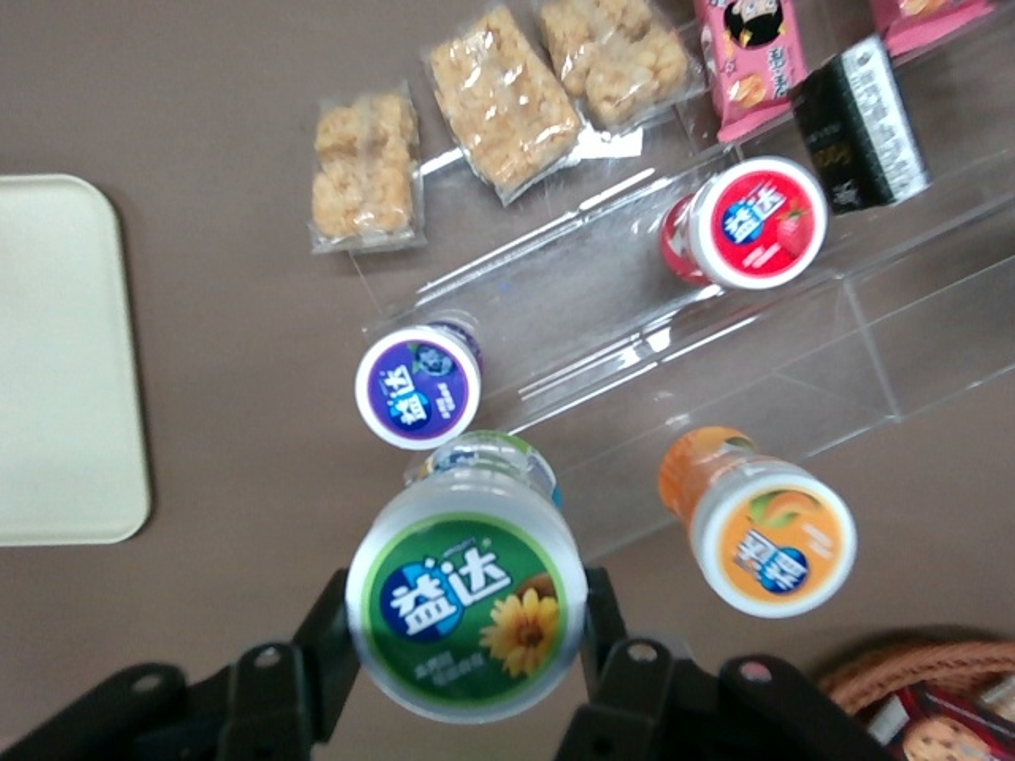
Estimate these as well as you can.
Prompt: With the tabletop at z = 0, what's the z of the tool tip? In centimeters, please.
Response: The tips are 29 centimeters up.

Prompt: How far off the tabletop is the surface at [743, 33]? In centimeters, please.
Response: Its height is 7 centimeters.

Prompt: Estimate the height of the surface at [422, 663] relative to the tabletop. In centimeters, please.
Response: Its height is 31 centimeters.

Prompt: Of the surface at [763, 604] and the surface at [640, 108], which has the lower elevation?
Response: It's the surface at [640, 108].

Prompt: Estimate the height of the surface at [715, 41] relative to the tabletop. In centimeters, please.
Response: It's 6 centimeters up.

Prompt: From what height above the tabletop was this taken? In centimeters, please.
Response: It's 43 centimeters up.

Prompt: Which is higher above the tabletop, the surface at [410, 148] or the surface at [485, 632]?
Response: It's the surface at [485, 632].

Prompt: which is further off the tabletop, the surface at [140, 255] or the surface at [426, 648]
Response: The surface at [426, 648] is higher.

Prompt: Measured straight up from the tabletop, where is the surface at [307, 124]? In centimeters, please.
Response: It's 0 centimeters up.

